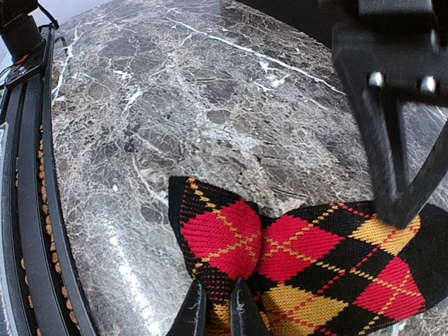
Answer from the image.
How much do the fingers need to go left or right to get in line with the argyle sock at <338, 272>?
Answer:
Right 5.8 cm
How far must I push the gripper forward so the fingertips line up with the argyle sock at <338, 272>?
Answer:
~0.5 cm
